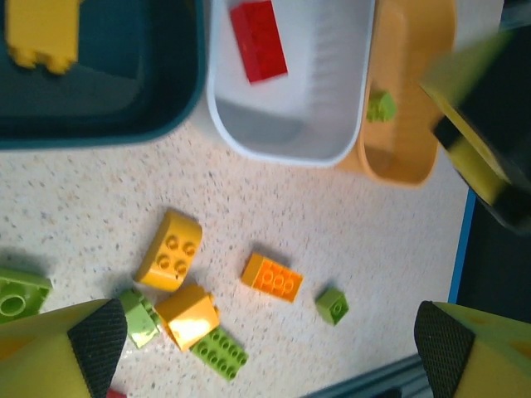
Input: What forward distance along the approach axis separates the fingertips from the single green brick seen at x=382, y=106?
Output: 32.1 cm
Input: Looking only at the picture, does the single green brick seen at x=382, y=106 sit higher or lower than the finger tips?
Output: higher
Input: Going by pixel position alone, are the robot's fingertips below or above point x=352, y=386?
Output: above
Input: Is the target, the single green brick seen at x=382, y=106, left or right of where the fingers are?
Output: right
